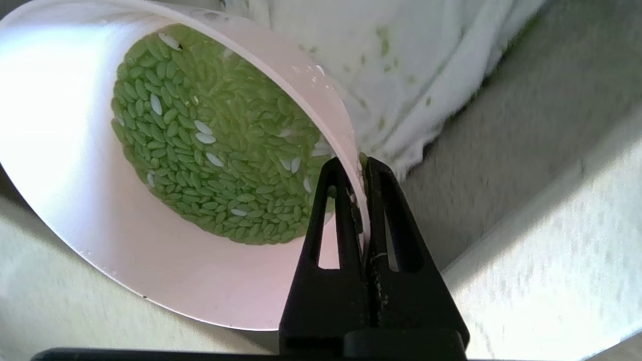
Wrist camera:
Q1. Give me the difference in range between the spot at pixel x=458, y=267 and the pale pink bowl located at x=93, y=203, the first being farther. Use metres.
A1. 0.065

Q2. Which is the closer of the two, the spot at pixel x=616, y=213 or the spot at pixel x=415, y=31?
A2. spot at pixel x=616, y=213

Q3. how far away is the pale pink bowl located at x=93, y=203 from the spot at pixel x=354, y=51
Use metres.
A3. 0.287

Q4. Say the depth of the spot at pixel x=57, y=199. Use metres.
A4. 0.155

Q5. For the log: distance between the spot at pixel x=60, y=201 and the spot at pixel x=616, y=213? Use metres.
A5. 0.280

